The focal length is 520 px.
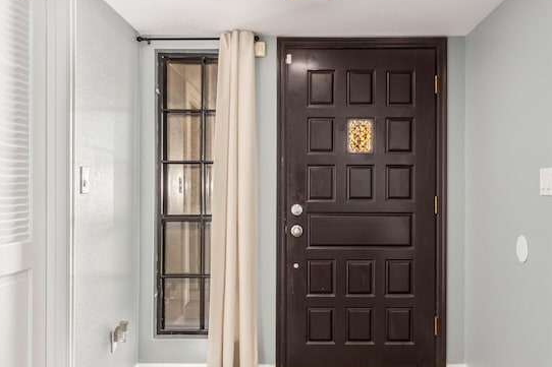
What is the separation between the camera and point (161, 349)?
11.7 feet

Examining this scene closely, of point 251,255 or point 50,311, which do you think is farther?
point 251,255

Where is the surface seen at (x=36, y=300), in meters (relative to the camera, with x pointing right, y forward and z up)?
(-1.09, 2.40, -0.53)

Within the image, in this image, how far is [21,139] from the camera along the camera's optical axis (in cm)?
231

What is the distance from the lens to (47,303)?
7.97 feet

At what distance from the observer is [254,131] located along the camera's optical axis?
340 centimetres

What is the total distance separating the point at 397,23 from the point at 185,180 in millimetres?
1729

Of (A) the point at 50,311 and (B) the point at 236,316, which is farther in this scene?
(B) the point at 236,316

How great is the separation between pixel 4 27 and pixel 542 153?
2.39 meters

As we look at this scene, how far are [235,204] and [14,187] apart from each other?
1.42m

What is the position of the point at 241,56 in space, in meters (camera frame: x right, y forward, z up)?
(-0.22, 3.40, 0.83)

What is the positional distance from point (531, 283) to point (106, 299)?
2266 millimetres

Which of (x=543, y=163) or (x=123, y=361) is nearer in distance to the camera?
(x=543, y=163)

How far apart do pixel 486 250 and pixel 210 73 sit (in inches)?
83.9

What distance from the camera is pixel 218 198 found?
3.39 metres

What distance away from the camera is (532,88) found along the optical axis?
2463 mm

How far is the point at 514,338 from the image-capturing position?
8.79ft

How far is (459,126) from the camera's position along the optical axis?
3.46m

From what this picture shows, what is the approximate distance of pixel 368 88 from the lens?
348 centimetres

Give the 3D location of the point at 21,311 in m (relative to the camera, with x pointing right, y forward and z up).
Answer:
(-1.10, 2.29, -0.56)

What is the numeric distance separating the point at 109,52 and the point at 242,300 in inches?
67.4
